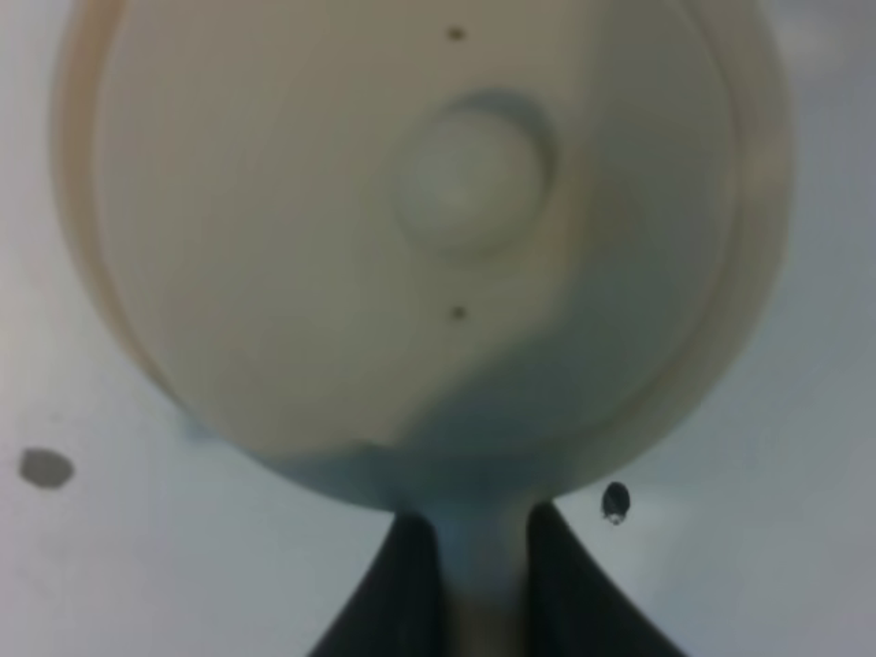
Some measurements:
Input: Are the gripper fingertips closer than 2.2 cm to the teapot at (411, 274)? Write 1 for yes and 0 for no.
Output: 0
